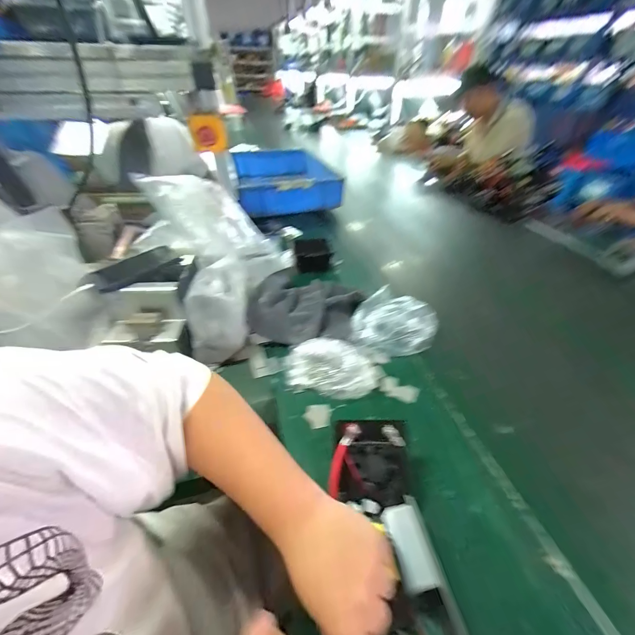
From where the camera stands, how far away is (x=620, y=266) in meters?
0.904

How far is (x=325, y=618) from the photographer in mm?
229

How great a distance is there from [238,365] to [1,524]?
39.5cm

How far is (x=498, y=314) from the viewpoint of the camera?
1170 millimetres

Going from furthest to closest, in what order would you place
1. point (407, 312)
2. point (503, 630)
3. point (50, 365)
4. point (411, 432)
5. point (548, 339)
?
point (548, 339) → point (407, 312) → point (411, 432) → point (503, 630) → point (50, 365)

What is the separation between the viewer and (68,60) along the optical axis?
45.9 cm

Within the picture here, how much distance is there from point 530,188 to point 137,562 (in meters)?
1.660

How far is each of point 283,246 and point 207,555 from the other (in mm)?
697

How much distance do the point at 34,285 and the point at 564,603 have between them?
81.7 cm

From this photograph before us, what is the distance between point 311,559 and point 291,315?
17.23 inches

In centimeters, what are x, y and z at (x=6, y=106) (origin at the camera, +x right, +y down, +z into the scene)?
(-54.0, -36.8, 50.8)

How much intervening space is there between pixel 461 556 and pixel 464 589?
0.030 metres

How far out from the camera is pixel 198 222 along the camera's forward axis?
0.617 metres

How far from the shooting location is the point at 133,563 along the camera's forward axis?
23.1cm

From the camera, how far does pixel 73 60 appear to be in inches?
18.11

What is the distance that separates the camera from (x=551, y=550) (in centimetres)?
34.9

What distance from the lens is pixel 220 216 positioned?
64.3 centimetres

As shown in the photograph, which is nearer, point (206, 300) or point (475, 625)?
point (475, 625)

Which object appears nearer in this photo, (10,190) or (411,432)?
(411,432)

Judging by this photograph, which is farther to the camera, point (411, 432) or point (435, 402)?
point (435, 402)

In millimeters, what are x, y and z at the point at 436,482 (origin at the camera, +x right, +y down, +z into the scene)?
(164, 228, 405)

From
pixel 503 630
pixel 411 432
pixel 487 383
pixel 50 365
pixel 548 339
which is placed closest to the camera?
pixel 50 365

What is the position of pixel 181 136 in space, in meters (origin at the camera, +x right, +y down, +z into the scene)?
(-0.585, -0.782, 1.261)
